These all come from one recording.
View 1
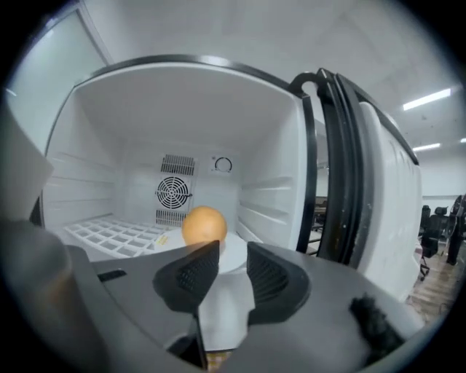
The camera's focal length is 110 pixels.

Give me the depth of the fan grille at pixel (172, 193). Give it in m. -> 0.257m
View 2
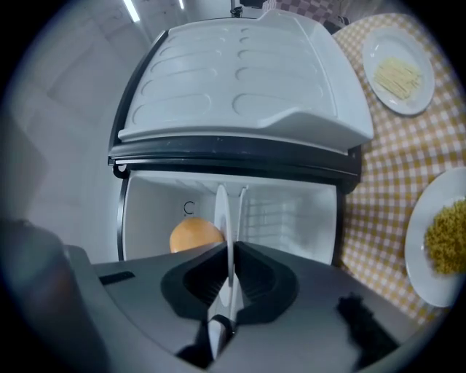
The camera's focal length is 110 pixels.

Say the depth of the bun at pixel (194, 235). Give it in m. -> 0.107m
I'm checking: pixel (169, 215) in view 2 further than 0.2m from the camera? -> yes
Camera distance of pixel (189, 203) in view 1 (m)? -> 0.266m
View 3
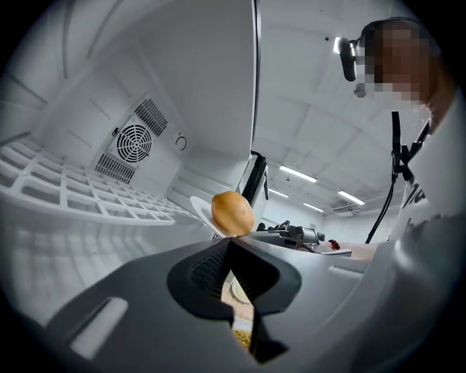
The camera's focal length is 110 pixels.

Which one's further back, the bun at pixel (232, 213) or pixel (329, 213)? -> pixel (329, 213)
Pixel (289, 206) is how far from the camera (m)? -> 5.709m
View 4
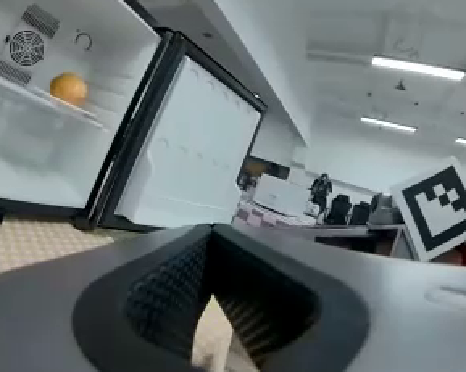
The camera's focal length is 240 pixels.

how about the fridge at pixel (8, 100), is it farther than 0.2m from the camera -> yes
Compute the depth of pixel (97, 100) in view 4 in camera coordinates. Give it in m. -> 0.494m
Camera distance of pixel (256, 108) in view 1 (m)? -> 0.132m
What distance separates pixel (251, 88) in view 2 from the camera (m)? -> 0.117m
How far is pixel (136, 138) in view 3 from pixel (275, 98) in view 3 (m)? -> 2.977m
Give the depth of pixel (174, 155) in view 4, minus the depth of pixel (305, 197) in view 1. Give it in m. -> 0.450m
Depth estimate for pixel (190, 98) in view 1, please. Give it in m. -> 0.122m
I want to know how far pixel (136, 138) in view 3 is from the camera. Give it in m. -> 0.176m
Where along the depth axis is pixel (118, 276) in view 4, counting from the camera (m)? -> 0.074m
